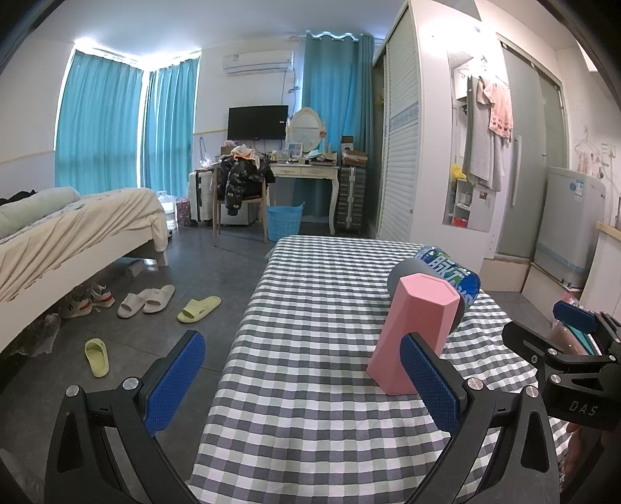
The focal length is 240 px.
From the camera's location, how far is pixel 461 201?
115.4 cm

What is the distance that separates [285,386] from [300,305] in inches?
5.17

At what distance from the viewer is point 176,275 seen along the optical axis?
1447mm

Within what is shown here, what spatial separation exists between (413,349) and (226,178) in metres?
1.802

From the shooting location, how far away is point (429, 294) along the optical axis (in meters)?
0.157

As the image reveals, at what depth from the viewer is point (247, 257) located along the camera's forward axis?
70.18 inches

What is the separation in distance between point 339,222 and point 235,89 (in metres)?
2.108

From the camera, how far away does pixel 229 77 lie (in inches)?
87.18

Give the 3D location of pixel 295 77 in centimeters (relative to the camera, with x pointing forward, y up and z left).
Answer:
(218.3, 222.7, 8.1)

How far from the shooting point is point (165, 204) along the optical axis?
2.381m

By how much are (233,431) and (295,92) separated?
9.894ft

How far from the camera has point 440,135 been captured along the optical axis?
3.327ft

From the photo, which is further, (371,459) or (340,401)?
(340,401)

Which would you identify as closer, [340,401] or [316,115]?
[340,401]

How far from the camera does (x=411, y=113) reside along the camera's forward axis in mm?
1182

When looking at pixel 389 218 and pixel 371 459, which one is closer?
pixel 371 459

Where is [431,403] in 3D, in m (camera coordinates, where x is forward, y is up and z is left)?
(0.070, -0.052, -0.049)
